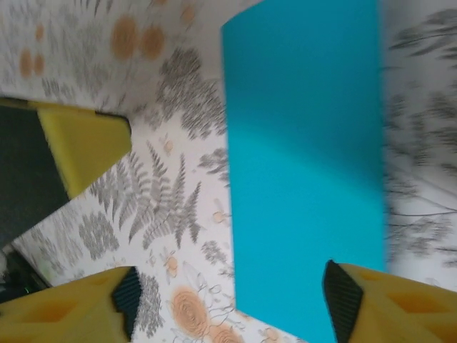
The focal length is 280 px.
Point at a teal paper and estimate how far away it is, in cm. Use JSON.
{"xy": [302, 58], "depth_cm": 15.7}
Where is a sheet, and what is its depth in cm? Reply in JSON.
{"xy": [140, 58], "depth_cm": 24.7}
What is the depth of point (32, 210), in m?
0.10
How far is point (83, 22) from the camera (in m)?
0.29
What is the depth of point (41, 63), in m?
0.35
